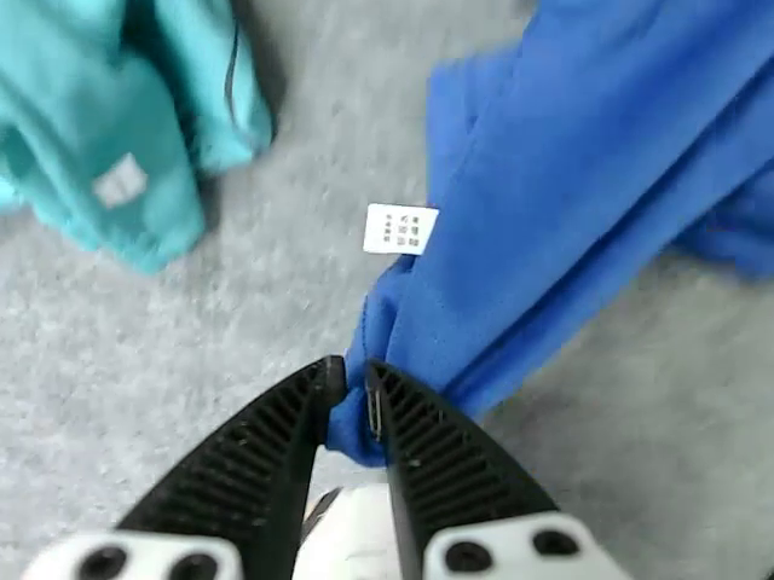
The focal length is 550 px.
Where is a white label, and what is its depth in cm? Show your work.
Position in the image: (400, 230)
Edges: (399, 252), (402, 205)
Size in the image = sqrt((402 - 399)^2 + (252 - 205)^2) = 47 px
Actual size: about 2.0 cm
Distance from the camera = focal length * actual size / size in the image = 550 * 2.0 / 47 = 23.4 cm
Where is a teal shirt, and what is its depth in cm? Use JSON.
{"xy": [121, 120], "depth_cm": 18.7}
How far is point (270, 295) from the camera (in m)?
0.242
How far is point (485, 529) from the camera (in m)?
0.076
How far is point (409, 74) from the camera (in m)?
0.222
